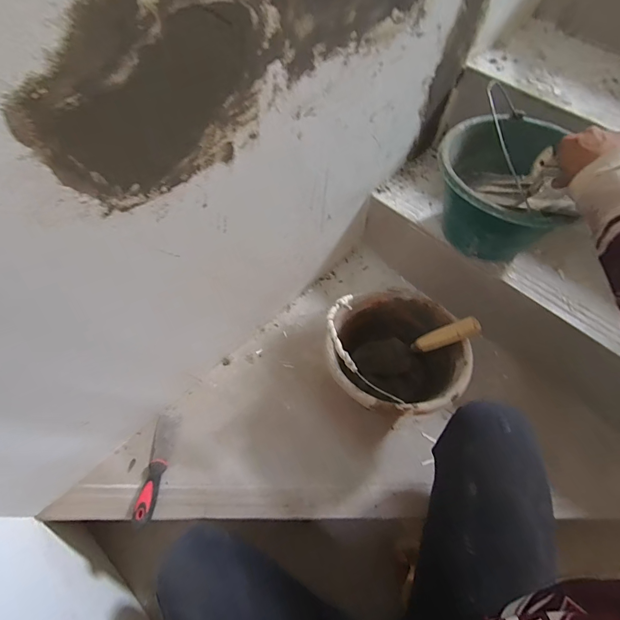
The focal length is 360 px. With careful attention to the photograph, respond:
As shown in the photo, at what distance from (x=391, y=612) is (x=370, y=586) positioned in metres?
0.055

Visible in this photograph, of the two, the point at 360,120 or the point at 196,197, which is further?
the point at 360,120

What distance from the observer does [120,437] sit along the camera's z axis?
0.715 metres

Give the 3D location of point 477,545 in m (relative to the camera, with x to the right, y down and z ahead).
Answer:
(0.227, 0.319, 0.487)

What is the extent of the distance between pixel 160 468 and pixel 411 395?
0.523 meters

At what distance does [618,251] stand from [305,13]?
446 mm

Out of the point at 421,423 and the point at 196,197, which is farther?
the point at 421,423

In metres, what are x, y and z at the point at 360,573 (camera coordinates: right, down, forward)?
(0.102, 0.535, 0.733)

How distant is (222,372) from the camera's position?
0.795 m

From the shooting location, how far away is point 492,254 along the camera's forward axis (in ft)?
2.257

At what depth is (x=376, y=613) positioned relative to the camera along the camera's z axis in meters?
0.700

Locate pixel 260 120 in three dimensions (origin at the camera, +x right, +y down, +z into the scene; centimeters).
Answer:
(-6.4, -24.4, 46.4)

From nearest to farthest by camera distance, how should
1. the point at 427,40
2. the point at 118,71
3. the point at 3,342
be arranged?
the point at 118,71
the point at 3,342
the point at 427,40

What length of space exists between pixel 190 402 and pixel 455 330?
1.804 ft

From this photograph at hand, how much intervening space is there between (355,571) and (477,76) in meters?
1.063

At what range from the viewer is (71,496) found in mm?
676

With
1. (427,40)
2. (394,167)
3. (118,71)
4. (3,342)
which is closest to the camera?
(118,71)

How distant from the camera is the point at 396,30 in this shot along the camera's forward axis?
0.547 meters

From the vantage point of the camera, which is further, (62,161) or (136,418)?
(136,418)

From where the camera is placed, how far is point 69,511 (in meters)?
0.667

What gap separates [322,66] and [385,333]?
19.41 inches

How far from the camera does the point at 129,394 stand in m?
0.699

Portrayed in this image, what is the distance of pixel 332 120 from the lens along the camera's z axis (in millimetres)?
574
